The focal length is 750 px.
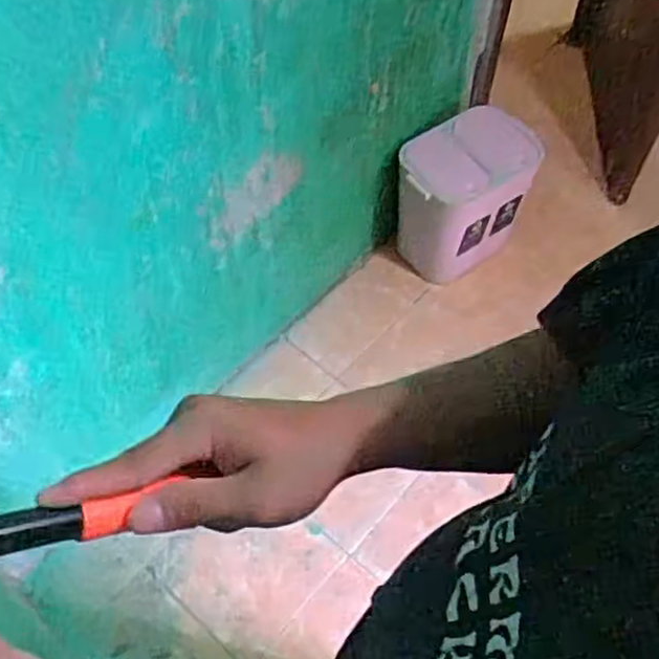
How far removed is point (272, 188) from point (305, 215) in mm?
171

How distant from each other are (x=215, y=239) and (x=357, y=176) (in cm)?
46.7

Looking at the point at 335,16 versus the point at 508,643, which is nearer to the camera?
the point at 508,643

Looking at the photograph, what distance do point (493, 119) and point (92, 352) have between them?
1.117m

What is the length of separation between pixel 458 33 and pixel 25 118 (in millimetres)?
1036

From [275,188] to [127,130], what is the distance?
44.6cm

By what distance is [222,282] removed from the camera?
1.511m

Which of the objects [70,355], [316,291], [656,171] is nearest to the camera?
[70,355]

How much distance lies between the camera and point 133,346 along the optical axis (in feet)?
4.581

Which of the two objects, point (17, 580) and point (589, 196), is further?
point (589, 196)

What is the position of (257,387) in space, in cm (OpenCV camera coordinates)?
(-17.5, 13.9, 179.8)

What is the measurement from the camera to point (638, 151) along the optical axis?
79.04 inches

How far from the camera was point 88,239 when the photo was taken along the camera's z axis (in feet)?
3.748

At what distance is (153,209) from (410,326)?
899 mm

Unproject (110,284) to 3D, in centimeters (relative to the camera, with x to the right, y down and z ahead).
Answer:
(-36.8, -7.6, 125.2)

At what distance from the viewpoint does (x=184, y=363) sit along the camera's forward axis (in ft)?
5.163

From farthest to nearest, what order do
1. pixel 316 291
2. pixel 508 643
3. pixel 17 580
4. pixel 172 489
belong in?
1. pixel 316 291
2. pixel 17 580
3. pixel 172 489
4. pixel 508 643

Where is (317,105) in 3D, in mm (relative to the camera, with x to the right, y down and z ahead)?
(-23, -455, 1516)

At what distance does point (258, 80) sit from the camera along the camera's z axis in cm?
128.6

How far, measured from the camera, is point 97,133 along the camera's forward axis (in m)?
1.053

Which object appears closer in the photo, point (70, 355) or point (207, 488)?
point (207, 488)

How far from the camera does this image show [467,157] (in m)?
1.747

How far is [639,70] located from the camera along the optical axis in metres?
1.928
